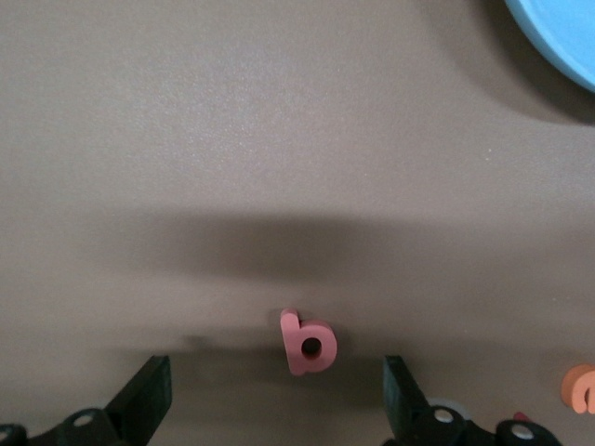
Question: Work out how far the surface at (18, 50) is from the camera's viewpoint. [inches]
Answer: 6.1

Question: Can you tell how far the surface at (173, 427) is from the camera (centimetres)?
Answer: 18.3

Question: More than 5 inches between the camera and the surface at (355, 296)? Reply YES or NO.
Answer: YES.

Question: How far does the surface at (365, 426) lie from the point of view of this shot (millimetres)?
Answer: 193

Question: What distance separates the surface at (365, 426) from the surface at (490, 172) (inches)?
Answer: 5.8

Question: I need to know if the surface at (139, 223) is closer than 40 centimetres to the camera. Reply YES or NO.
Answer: YES.

